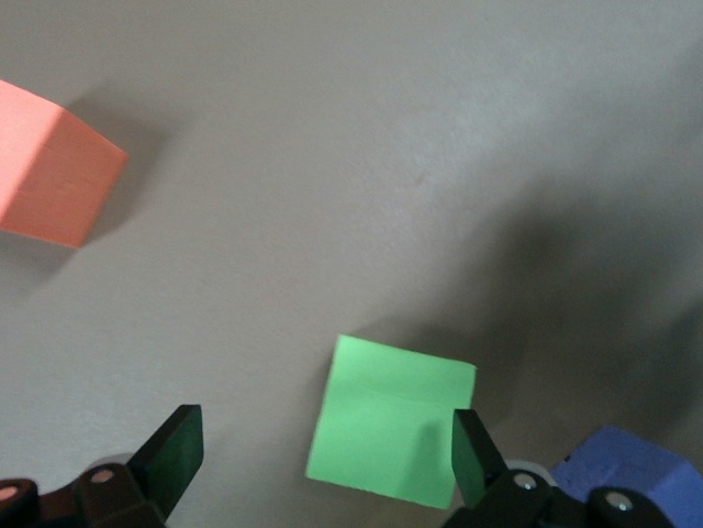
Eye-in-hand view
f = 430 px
How far the fingers are from the green block near (381, 442) in inches?
1.0 inches
The purple block near (616, 459) within 8 inches of the fingers' ends?
yes
